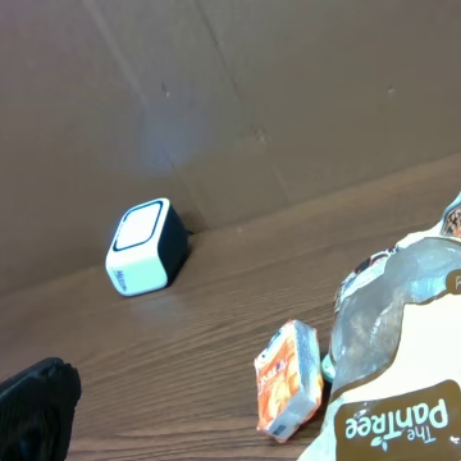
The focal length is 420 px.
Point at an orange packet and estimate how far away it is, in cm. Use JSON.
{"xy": [287, 363], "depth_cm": 30.1}
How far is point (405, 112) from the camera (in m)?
0.56
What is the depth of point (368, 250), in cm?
46.3
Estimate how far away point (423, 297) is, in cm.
24.0
